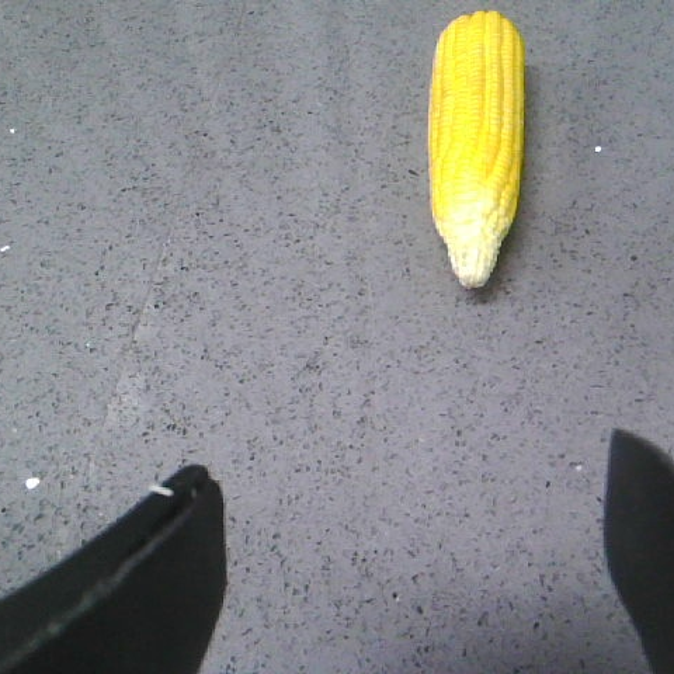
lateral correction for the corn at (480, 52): Right
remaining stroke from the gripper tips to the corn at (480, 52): 11.7 in
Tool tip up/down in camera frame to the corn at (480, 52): Up
